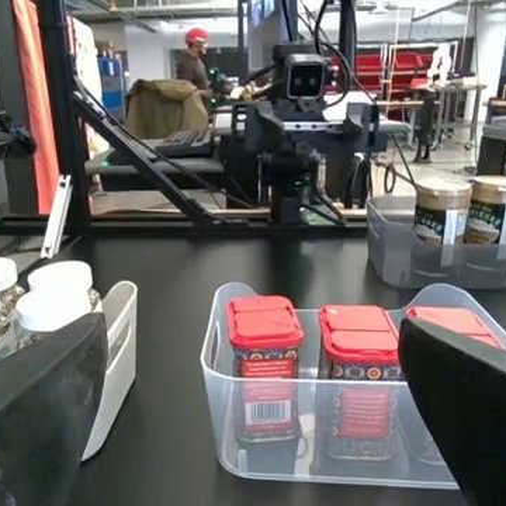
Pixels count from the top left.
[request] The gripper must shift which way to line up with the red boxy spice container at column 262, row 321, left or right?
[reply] Right
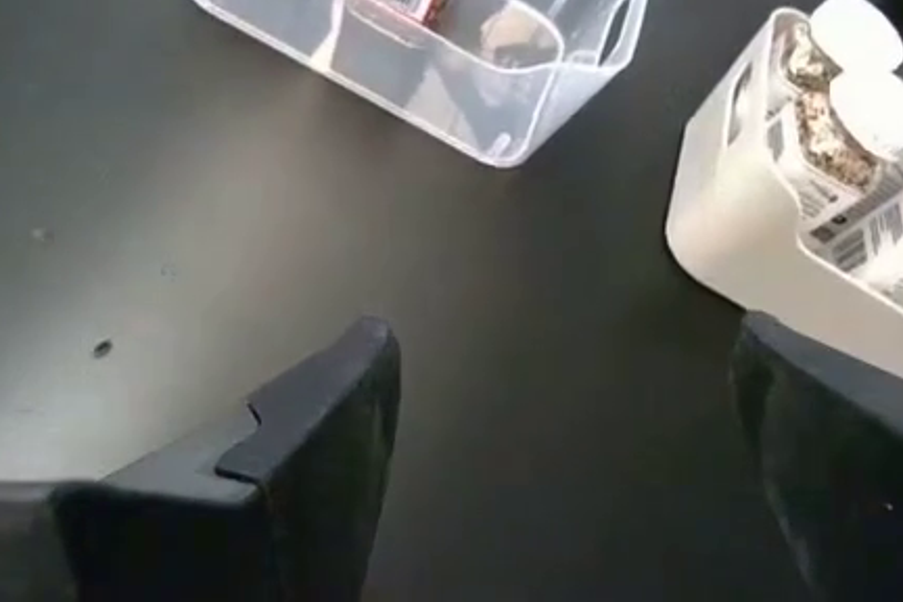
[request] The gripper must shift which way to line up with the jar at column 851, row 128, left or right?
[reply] Right
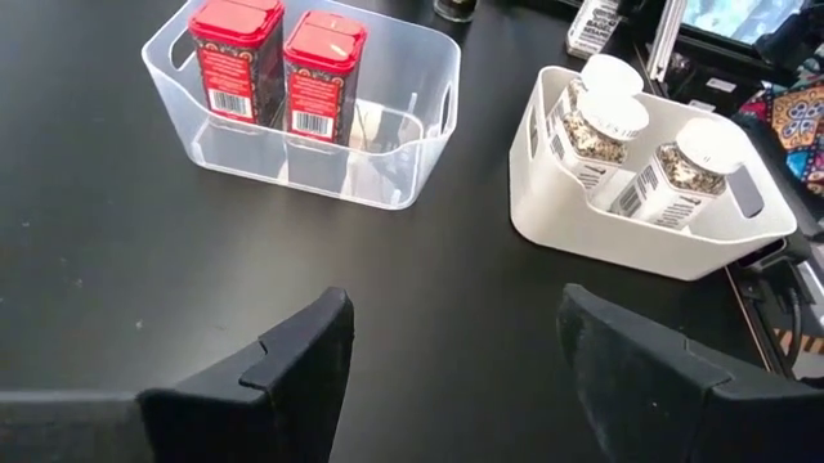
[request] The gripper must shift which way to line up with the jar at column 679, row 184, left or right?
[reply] Right
